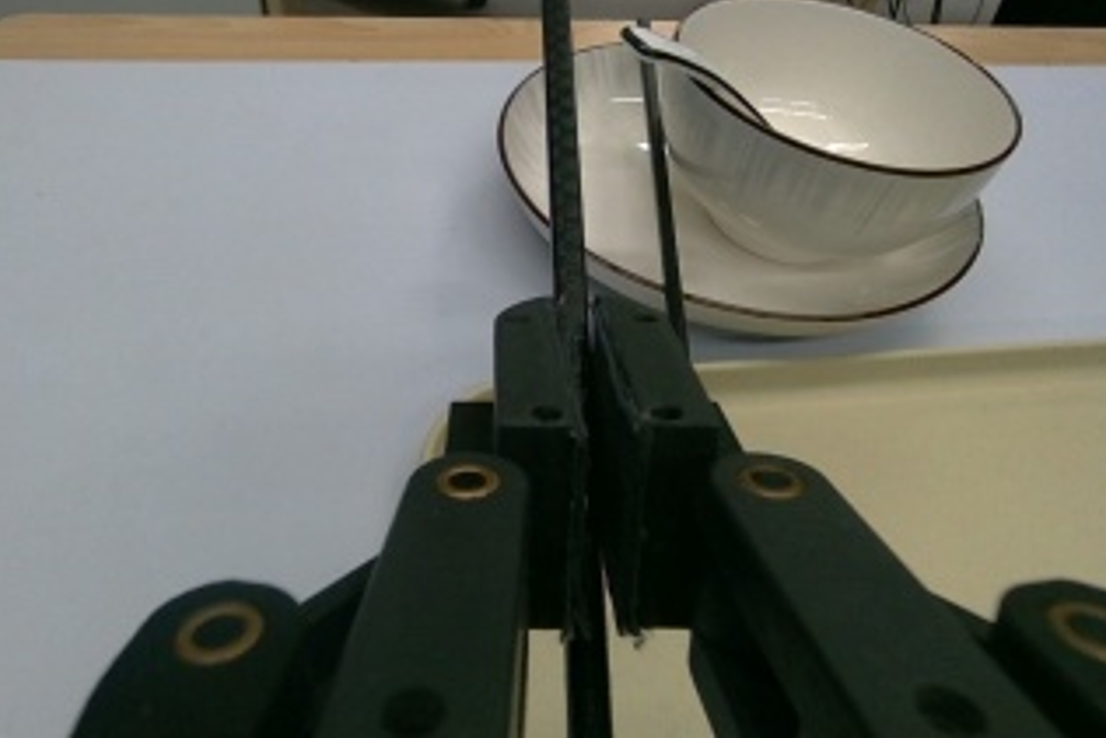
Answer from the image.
Q: What would you say the width of the bowl is? Reply in plain English.
A: I'd put it at 11.1 cm.
Q: How far into the scene is the white spoon, counting from the camera? Reply in plain English.
A: The white spoon sits about 21.4 cm away.
